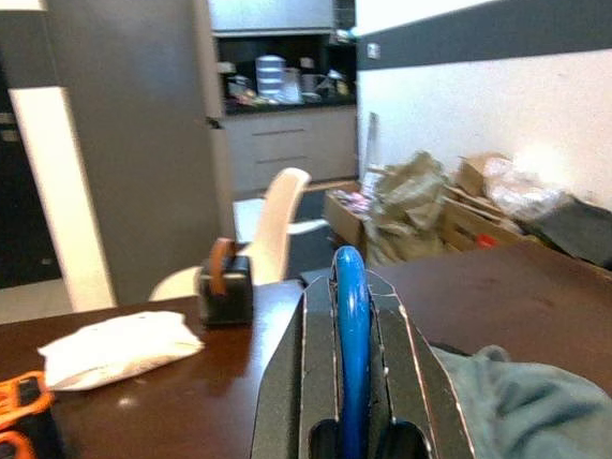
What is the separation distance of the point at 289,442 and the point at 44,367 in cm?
53.9

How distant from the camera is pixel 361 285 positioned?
92 millimetres

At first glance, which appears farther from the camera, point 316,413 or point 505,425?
point 505,425

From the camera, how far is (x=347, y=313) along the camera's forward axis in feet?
0.28

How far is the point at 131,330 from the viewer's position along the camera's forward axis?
1.641 ft

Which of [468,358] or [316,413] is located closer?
[316,413]

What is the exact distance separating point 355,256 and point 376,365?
0.105 ft

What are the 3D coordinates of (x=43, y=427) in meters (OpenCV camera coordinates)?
(-0.193, 0.146, 0.322)

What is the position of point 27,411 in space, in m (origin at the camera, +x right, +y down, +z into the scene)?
(-0.199, 0.130, 0.313)

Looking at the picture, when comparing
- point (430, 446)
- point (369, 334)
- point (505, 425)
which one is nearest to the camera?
point (430, 446)

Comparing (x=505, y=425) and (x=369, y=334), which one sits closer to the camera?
(x=369, y=334)

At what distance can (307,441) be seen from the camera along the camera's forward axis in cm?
6.4

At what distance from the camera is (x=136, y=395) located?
0.44 metres

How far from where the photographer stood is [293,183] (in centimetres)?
122.0

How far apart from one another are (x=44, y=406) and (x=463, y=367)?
0.34m

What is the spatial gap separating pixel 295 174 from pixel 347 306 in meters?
1.17

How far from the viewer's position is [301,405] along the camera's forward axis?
0.07 metres

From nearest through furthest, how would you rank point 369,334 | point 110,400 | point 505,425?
point 369,334, point 505,425, point 110,400

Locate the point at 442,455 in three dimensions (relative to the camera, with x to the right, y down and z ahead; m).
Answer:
(0.020, 0.033, 0.063)

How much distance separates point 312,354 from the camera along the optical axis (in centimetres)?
7.8

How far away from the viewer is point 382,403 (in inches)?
2.76

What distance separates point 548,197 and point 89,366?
134.2cm

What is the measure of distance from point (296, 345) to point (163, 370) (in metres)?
0.44
